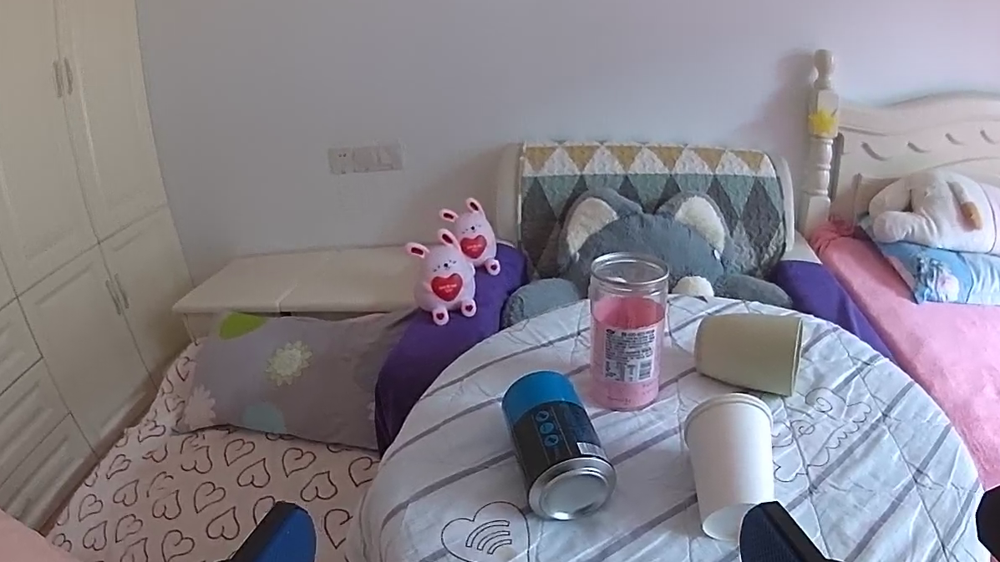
Query: More than 150 millimeters wide: is that true of the pink jar at (626, 331)?
Result: No
Query: Between the pink jar at (626, 331) and the blue can at (557, 444), which is nearer the lens? Reply in plain English.
Result: That would be the blue can.
Query: The pink jar at (626, 331) — how long is it? Reply in plain English.
Result: Looks like 146 millimeters.
